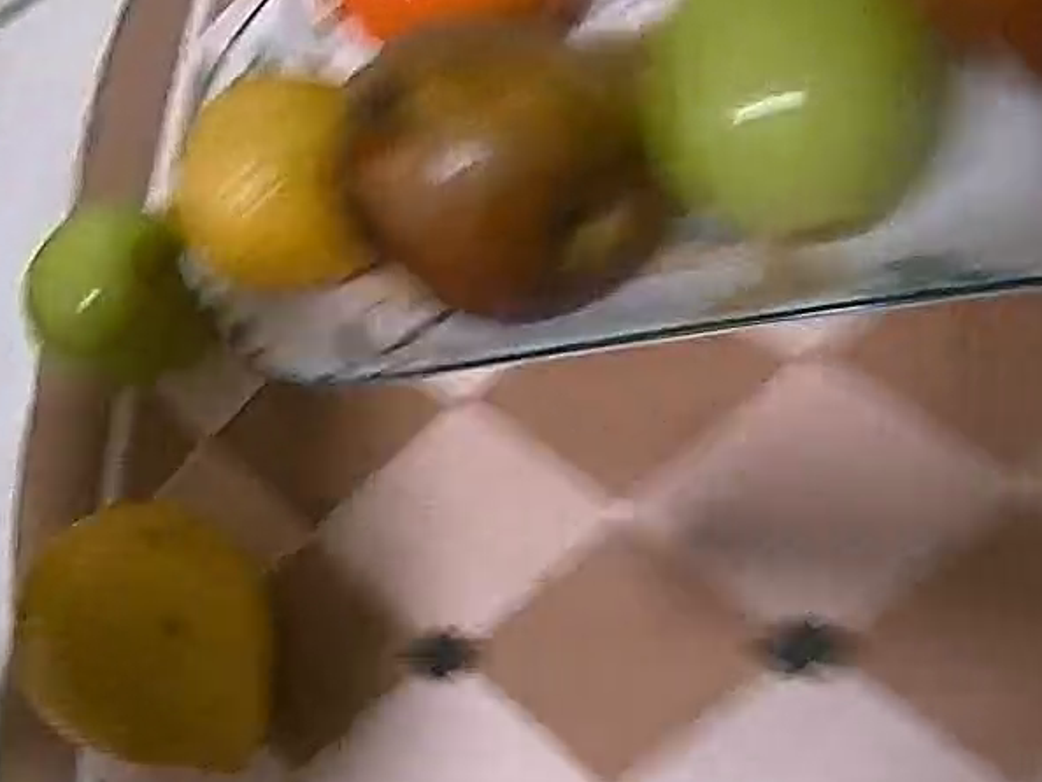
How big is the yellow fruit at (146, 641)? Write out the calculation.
Actual size ≈ 6.1 cm
Endpoints: (136, 765), (159, 499)
Size in pixels = √((159 - 136)² + (765 - 499)²) = 267 px
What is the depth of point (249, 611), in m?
0.24
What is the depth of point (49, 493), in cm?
32.3
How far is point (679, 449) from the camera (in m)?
0.23
